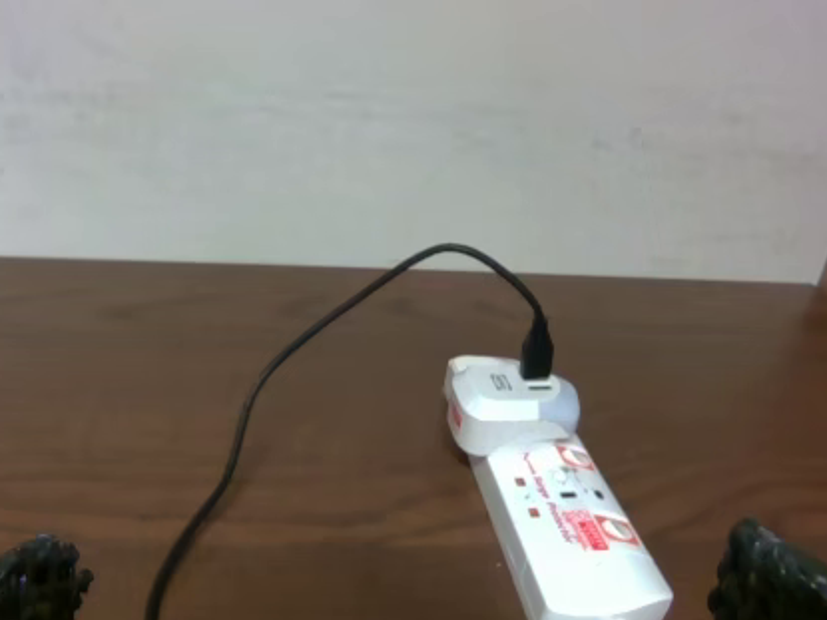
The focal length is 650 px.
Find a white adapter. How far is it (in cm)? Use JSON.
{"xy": [592, 587], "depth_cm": 27.8}
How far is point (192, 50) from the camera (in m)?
0.523
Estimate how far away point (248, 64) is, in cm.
53.3
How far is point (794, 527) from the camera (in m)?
0.358
